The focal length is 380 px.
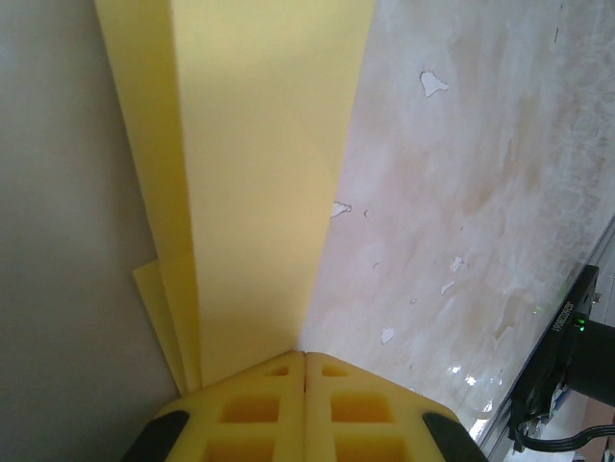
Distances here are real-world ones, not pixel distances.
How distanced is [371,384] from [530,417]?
0.929ft

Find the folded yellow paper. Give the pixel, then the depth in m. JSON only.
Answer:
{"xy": [260, 173], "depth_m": 0.060}

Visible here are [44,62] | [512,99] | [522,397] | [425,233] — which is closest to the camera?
[44,62]

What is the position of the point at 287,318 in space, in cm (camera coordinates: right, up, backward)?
(-0.3, -1.8, -8.2)

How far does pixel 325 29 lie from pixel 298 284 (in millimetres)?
47

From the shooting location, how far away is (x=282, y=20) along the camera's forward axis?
5.2 centimetres

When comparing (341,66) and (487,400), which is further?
(487,400)

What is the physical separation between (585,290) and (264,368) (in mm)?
384

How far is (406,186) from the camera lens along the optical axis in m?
0.113

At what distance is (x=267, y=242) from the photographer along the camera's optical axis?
6.7cm

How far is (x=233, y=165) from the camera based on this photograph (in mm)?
55

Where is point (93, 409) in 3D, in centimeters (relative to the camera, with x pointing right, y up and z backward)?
(-3.4, -2.9, -6.2)

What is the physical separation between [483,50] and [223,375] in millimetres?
131

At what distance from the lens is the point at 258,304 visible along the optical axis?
72mm

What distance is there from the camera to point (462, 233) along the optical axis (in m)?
0.148

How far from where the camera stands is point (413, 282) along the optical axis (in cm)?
12.8

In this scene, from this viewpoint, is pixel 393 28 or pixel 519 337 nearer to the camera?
pixel 393 28

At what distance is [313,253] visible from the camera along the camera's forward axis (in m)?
0.079
